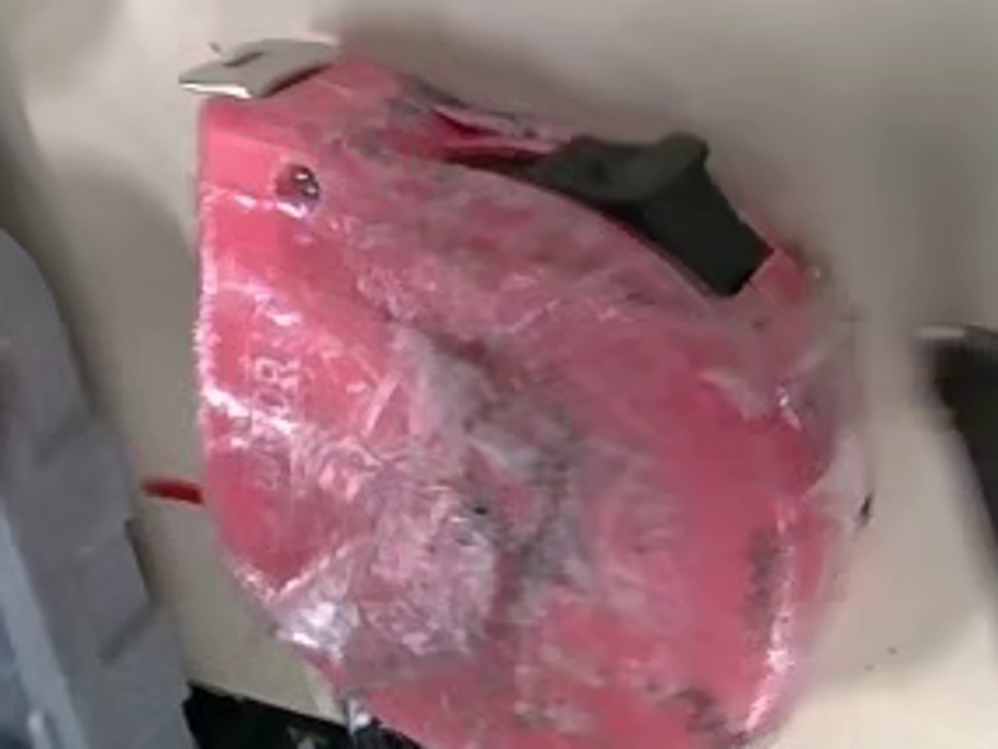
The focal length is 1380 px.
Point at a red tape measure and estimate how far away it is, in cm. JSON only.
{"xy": [527, 481], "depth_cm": 10.2}
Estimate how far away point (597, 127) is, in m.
0.111
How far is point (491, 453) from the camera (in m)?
0.103
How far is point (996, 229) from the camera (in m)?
0.096
